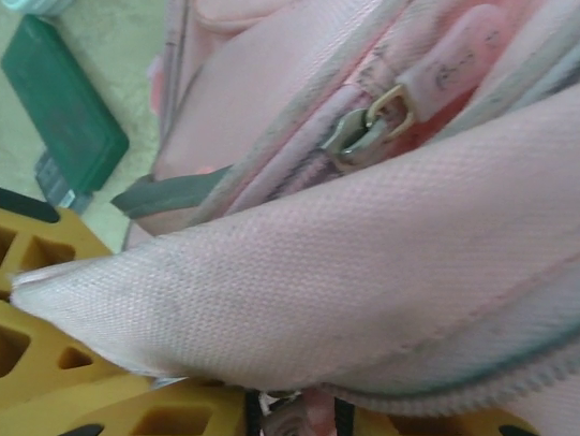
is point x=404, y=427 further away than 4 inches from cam no
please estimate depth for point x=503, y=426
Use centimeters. roughly 6.1 centimeters
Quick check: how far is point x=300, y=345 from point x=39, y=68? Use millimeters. roughly 478 millimeters
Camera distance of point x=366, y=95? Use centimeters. roughly 8.5 centimeters
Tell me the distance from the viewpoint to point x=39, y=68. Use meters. roughly 0.428 meters
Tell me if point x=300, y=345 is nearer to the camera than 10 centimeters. yes
